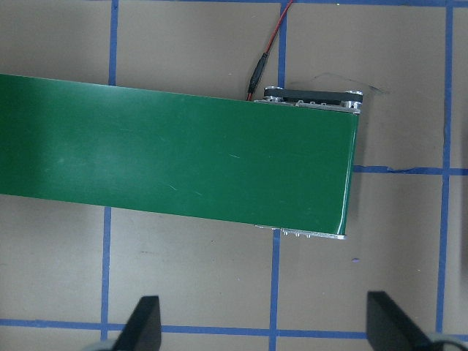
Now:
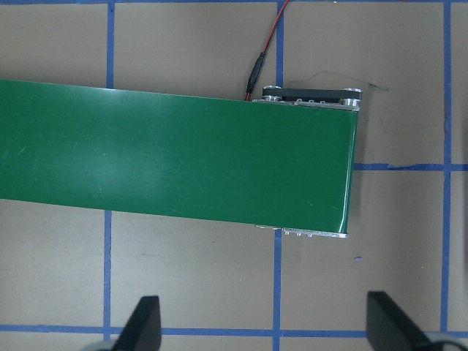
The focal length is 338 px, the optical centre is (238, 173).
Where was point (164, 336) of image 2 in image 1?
[162, 334]
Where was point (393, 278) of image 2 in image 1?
[389, 280]
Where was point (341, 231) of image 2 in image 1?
[339, 232]
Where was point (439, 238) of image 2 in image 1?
[436, 241]
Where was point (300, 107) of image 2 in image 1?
[302, 108]
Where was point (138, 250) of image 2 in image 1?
[137, 247]
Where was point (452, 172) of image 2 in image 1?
[450, 176]
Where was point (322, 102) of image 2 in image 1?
[323, 103]
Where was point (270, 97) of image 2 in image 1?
[271, 98]
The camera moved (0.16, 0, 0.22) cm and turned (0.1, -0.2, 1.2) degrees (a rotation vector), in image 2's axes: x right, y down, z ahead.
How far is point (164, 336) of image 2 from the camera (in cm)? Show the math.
Same point in image 1: (162, 334)
Lens distortion: small
Corrected for the turn = (162, 334) rotated by (-0.1, 0.2, -1.2) degrees = (167, 336)
Shift in x = 167 - 164 = 3 px, too small to triangulate
Depth ~ 48.5 cm
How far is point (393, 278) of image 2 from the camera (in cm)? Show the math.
Same point in image 1: (389, 280)
Lens distortion: small
Corrected for the turn = (389, 280) rotated by (-0.1, 0.2, -1.2) degrees = (393, 278)
Shift in x = 393 - 393 = 0 px, too small to triangulate
Depth ~ 48.0 cm
